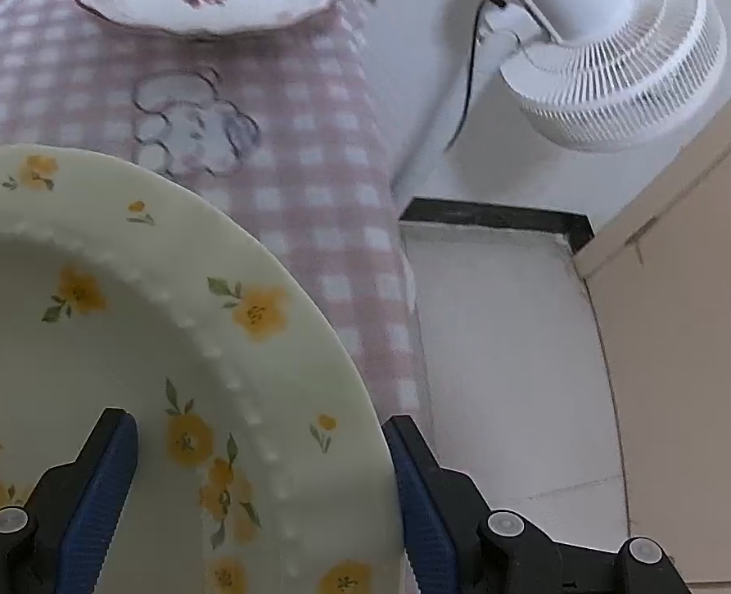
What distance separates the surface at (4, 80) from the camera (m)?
about 0.217 meters
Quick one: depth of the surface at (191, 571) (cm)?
about 10.3 centimeters
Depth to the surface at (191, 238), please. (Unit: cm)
about 10.8 centimeters
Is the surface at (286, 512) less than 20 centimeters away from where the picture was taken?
yes
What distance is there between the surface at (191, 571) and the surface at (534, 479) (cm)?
about 103.2 centimeters
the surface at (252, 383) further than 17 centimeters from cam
no
